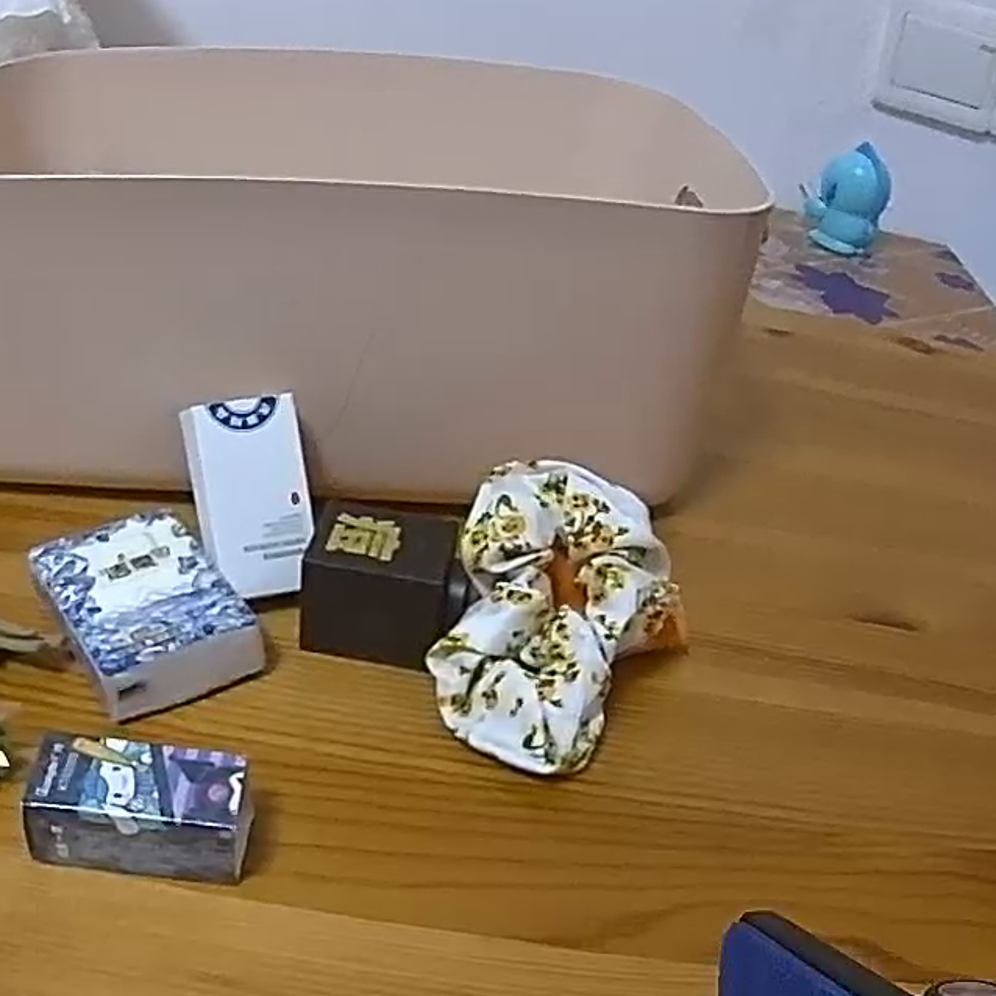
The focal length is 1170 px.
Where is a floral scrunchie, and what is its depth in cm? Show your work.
Pixel: (567, 565)
Opposite edges: (521, 768), (602, 480)
Apparent span = √((602 - 521)² + (768 - 480)²) = 299 px
True span ≈ 8.4 cm
Depth = focal length × true span / apparent span = 1170 × 8.4 / 299 = 32.9 cm
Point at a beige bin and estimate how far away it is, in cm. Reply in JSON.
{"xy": [470, 270], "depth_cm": 32.9}
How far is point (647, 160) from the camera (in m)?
0.464
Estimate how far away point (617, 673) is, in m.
0.342
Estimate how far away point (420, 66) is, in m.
0.470
